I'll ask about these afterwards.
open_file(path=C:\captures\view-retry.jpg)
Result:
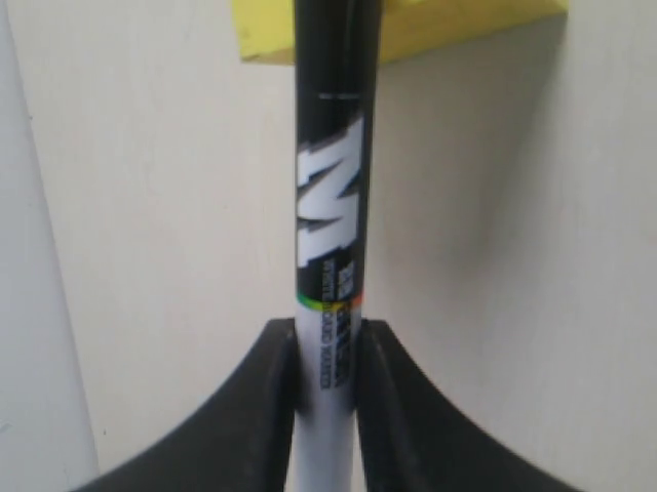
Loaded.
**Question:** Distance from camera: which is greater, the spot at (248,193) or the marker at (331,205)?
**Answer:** the spot at (248,193)

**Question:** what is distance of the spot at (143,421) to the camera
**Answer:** 29.0 centimetres

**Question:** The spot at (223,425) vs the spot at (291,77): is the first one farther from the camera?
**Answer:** no

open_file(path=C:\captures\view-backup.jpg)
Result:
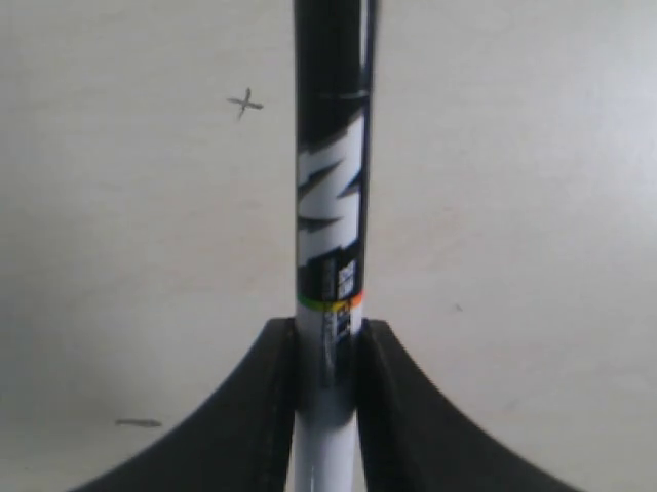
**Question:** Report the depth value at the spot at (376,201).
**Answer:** 15.5 centimetres

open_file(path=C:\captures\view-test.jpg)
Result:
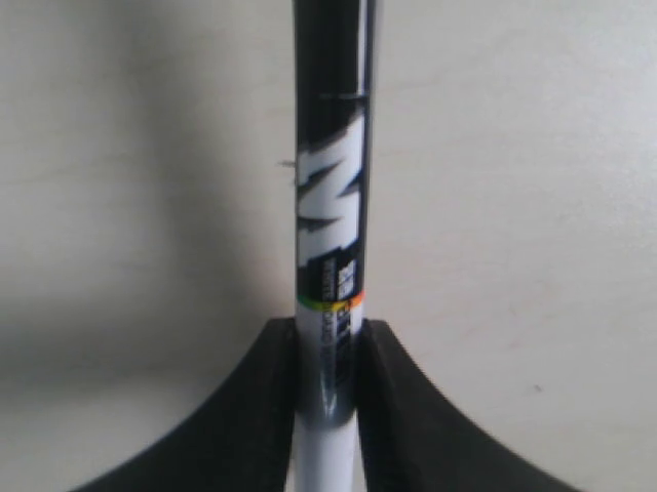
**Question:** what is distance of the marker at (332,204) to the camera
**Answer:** 8.7 centimetres

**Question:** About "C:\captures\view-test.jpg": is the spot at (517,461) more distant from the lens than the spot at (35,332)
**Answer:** no

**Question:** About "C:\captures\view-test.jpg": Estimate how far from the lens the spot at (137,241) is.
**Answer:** 11.0 centimetres

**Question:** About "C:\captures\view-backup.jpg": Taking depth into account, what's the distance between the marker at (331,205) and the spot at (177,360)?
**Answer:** 8.9 centimetres

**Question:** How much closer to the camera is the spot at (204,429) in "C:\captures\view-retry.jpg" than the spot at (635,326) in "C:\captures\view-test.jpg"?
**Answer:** 7.5 centimetres

